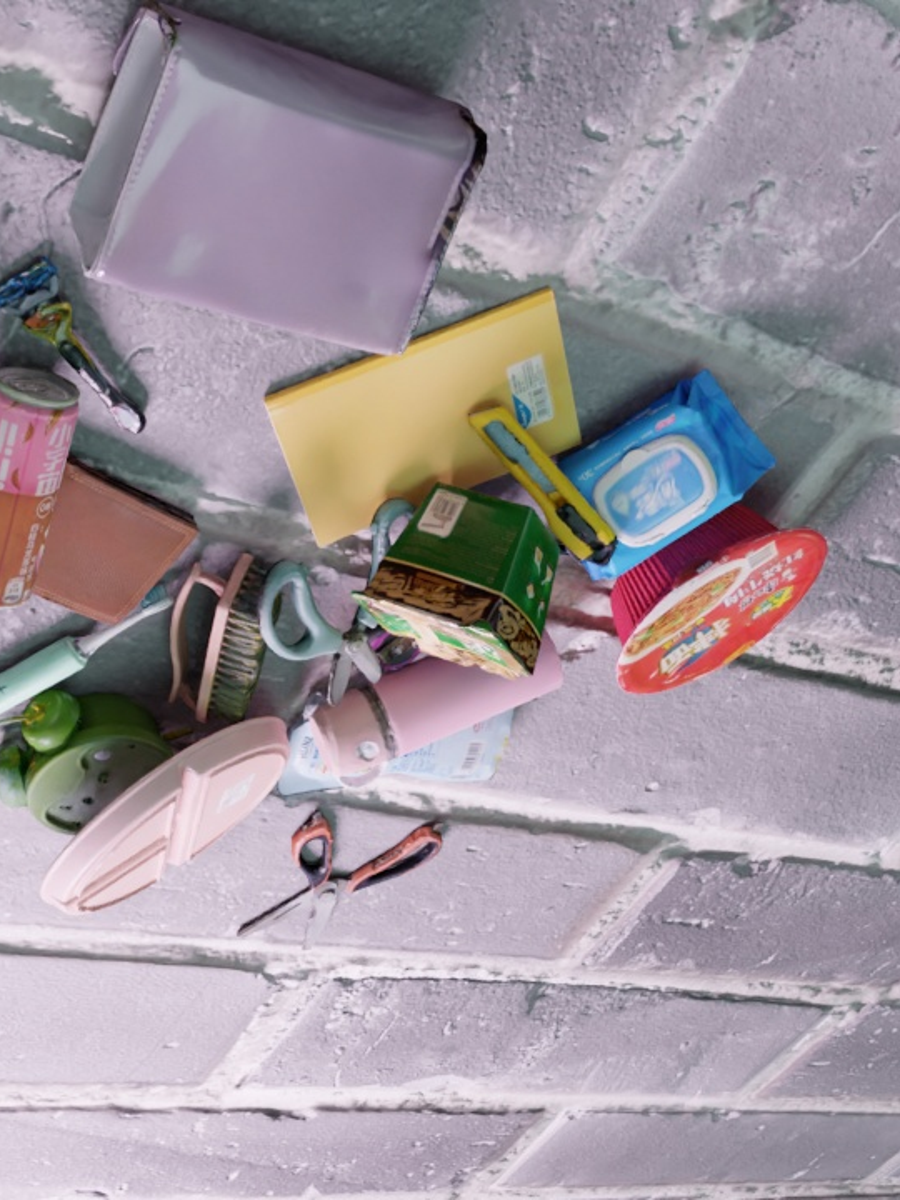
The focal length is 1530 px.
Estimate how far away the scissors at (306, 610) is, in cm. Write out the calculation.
Edges: (379, 505), (345, 690)
Actual size parallel to the image plane ≈ 13.4 cm
Size in pixels = sqrt((379 - 345)^2 + (690 - 505)^2) = 188 px
Distance from the camera = focal length * actual size / size in pixels = 1530 * 13.4 / 188 = 109.1 cm
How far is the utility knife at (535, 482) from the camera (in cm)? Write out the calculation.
Edges: (479, 410), (606, 559)
Actual size parallel to the image plane ≈ 13.7 cm
Size in pixels = sqrt((606 - 479)^2 + (559 - 410)^2) = 196 px
Distance from the camera = focal length * actual size / size in pixels = 1530 * 13.7 / 196 = 106.9 cm
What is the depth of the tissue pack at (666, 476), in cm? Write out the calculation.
Edges: (583, 565), (766, 447)
Actual size parallel to the image plane ≈ 15.7 cm
Size in pixels = sqrt((766 - 583)^2 + (565 - 447)^2) = 218 px
Distance from the camera = focal length * actual size / size in pixels = 1530 * 15.7 / 218 = 110.2 cm
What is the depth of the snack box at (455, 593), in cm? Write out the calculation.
Edges: (353, 592), (541, 647)
Actual size parallel to the image plane ≈ 13.9 cm
Size in pixels = sqrt((541 - 353)^2 + (647 - 592)^2) = 196 px
Distance from the camera = focal length * actual size / size in pixels = 1530 * 13.9 / 196 = 108.5 cm
